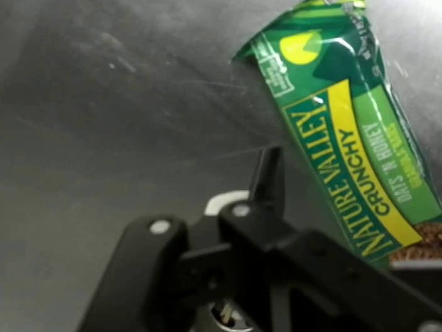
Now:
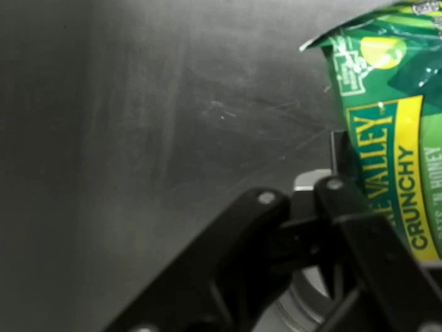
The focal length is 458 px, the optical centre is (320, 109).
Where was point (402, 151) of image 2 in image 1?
moved
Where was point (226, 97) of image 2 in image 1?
[132, 36]
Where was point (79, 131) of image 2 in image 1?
out of view
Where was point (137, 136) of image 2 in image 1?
out of view
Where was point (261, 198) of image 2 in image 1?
on the gripper
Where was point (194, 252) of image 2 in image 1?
on the gripper
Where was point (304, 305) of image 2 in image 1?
out of view
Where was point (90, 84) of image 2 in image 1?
out of view
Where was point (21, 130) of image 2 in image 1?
out of view
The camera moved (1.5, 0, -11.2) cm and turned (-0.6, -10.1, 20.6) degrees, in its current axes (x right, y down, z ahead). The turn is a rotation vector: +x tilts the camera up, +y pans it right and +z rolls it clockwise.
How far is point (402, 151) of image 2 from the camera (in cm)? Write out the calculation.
Match in image 1: it moved, so can't triangulate
Estimated depth ≈ 15.0 cm
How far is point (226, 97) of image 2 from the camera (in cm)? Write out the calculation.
Match in image 1: (132, 36)
Lens distortion: small
With the camera's turn undone = (132, 36) rotated by (0.6, 10.1, -20.6) degrees = (206, 89)
Disparity in x = 206 − 226 = -20 px
Pixels from centre = 206 − 320 = -114 px
Depth = (focal length × move right − pixels from centre × move ahead) / disparity = (458 × 1.5 − (-114) × (-11.2)) / (-20) = (687 − 1276.8) / (-20) = -589.8 / (-20) = 29.5 cm
